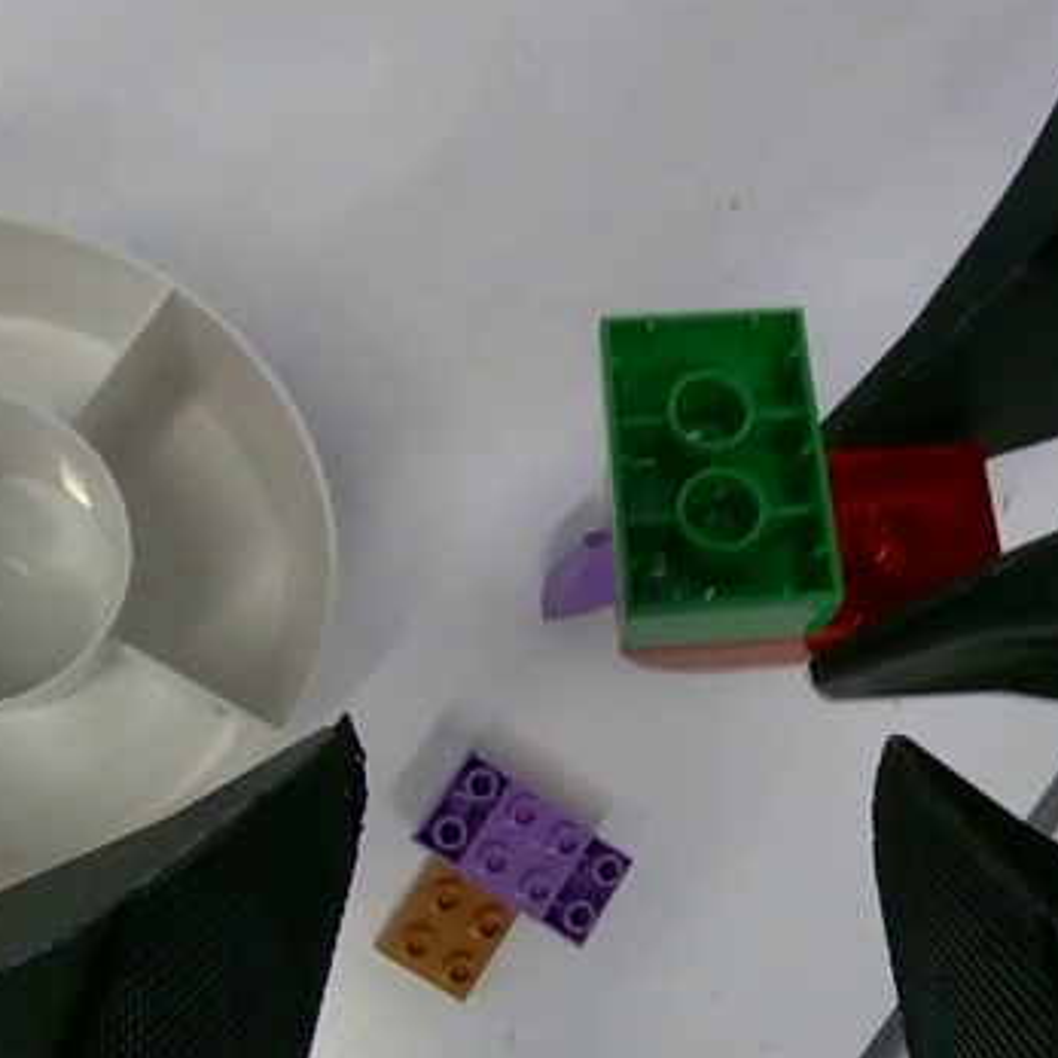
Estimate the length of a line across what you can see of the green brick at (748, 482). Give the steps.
Actual size ≈ 3.2 cm
Endpoints: (613, 492), (829, 477)
Size in pixels = sqrt((829 - 613)^2 + (492 - 477)^2) = 217 px
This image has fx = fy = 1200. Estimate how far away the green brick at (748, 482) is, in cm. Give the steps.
Distance = focal length * actual size / size in pixels = 1200 * 3.2 / 217 = 17.7 cm
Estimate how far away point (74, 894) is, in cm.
9.2
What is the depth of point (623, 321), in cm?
18.0
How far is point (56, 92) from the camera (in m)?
0.342
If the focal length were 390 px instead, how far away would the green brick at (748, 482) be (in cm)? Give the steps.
Distance = focal length * actual size / size in pixels = 390 * 3.2 / 217 = 5.8 cm
